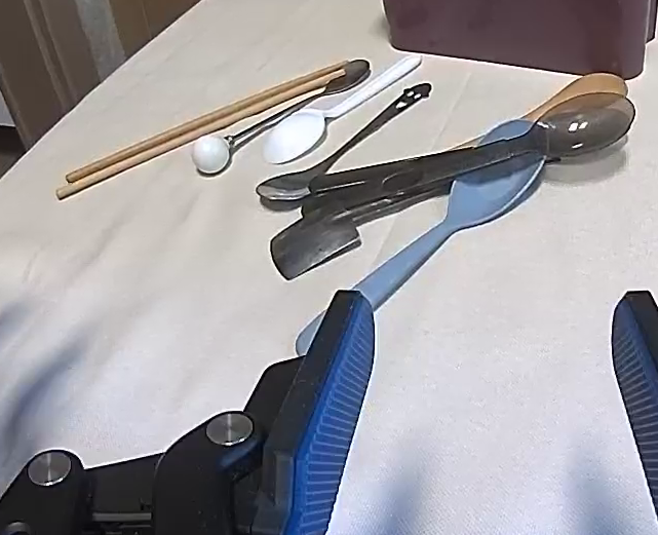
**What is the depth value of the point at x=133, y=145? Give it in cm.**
40.3 cm.

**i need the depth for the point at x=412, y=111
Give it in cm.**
36.1 cm.

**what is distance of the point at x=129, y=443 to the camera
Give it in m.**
0.237 m.

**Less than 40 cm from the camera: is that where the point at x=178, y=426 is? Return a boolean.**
True

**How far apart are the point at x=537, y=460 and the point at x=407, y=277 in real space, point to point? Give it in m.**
0.101 m.

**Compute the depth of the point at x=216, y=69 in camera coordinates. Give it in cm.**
45.7 cm.

